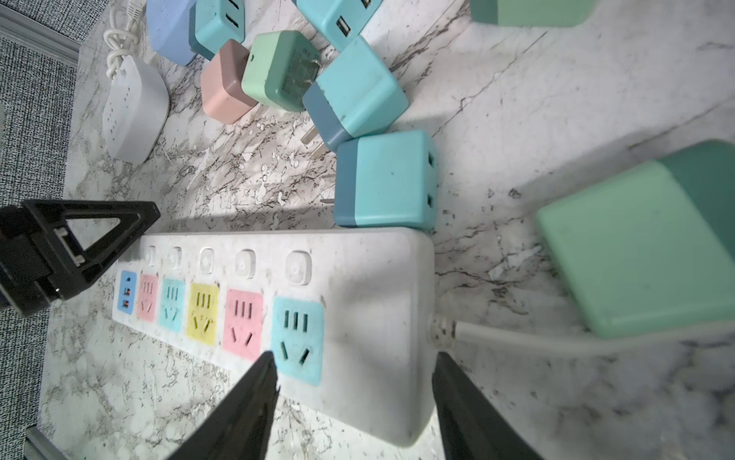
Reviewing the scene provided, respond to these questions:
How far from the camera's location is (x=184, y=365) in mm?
228

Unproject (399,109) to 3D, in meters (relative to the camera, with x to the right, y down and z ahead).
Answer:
(0.023, -0.054, 0.135)

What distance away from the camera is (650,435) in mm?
84

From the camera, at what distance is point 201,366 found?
21.4 cm

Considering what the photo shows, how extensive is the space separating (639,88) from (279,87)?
16.9cm

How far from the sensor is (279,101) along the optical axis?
0.168 m

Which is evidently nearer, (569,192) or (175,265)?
(569,192)

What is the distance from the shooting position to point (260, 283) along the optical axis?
131 millimetres

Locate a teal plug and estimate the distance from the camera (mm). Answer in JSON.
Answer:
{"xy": [381, 188], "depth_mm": 115}

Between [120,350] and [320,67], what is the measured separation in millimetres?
370

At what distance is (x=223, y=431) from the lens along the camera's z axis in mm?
60

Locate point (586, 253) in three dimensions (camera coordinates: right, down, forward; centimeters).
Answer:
(7.2, 1.0, 8.0)

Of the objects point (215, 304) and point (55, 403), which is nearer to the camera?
point (215, 304)

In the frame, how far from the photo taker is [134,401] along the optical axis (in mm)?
269

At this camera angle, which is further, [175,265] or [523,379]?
[175,265]

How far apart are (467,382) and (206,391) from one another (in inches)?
8.62

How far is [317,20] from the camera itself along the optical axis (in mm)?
150

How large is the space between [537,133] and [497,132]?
1.5 cm
